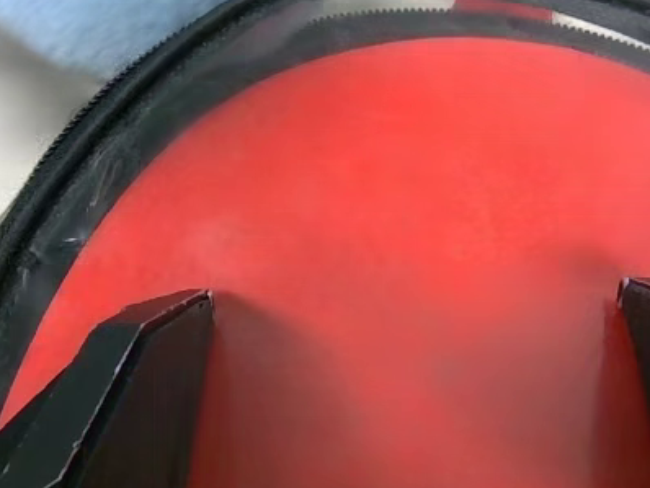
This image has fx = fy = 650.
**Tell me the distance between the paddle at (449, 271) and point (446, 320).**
9 mm

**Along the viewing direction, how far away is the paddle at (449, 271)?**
108 mm

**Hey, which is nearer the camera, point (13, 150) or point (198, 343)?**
point (198, 343)

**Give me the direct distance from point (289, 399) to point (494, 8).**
92 mm

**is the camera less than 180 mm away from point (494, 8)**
yes

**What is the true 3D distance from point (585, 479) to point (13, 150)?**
129 mm

